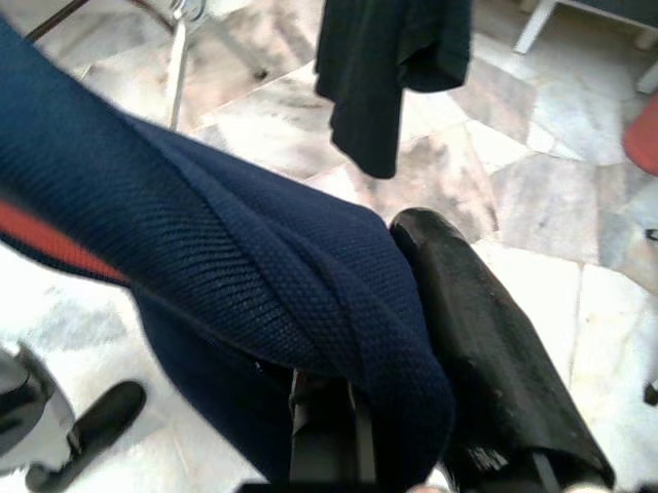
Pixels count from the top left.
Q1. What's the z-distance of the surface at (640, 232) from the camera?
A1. 954 mm.

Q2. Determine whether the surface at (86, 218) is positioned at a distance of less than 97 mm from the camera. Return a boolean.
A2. true

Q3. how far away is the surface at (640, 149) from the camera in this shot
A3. I'd say 1020 mm.

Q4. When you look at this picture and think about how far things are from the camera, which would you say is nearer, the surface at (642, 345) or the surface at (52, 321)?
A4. The surface at (52, 321) is the nearer one.

